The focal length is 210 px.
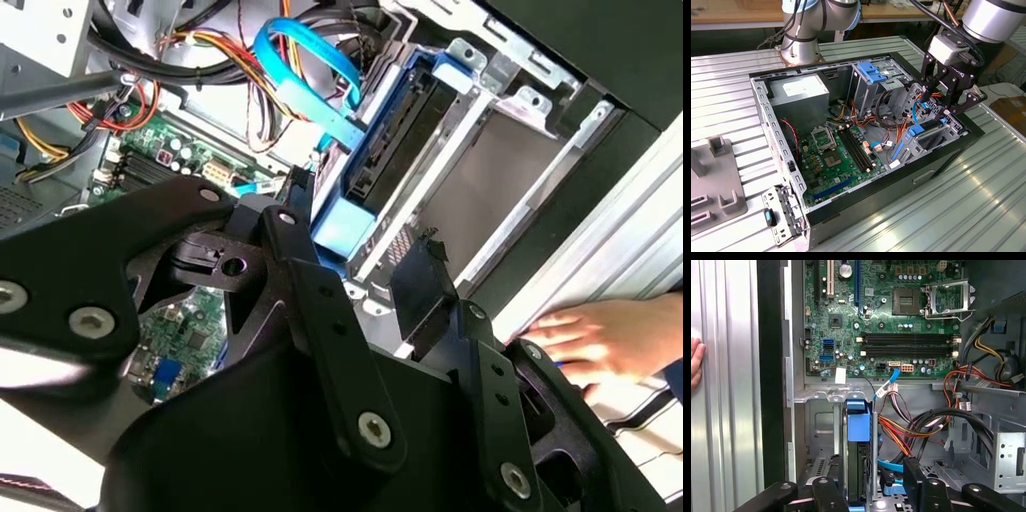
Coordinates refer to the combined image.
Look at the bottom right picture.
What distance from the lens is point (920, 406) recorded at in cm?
35.4

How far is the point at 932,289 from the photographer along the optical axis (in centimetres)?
32.6

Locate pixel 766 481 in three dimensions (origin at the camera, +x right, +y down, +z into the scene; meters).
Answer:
(-0.080, 0.083, 0.183)

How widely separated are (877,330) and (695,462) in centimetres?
37.6

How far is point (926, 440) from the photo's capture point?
35.6cm

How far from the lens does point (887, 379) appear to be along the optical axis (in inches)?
13.49

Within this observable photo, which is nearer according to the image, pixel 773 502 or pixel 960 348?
pixel 773 502

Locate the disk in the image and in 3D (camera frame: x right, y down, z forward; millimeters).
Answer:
[858, 429], at (0, 41, 201)

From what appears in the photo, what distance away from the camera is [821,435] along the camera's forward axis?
0.355m

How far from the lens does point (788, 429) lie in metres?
0.187

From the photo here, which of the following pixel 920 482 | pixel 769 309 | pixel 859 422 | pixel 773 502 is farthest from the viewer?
pixel 859 422

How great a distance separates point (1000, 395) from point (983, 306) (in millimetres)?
129

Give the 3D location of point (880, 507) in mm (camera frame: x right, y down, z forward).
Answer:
(24, 135, 234)

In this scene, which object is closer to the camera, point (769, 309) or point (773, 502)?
point (773, 502)

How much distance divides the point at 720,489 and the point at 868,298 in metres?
0.403

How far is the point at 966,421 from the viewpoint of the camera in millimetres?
304

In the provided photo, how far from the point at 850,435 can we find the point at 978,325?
11.09 inches

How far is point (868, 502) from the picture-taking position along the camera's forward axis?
212 mm
